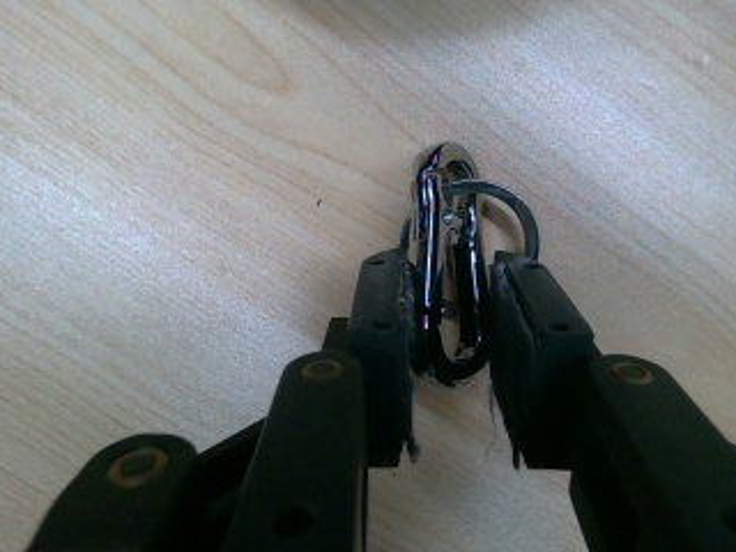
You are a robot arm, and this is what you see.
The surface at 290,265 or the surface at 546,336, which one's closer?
the surface at 546,336
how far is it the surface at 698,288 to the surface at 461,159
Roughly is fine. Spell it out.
sixty-three millimetres
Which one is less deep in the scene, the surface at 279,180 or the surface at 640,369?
the surface at 640,369
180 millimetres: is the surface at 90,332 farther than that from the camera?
no
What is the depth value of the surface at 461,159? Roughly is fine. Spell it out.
one hundred six millimetres
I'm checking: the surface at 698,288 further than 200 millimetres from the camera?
no
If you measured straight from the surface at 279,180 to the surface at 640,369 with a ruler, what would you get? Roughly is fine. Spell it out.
seventy-eight millimetres
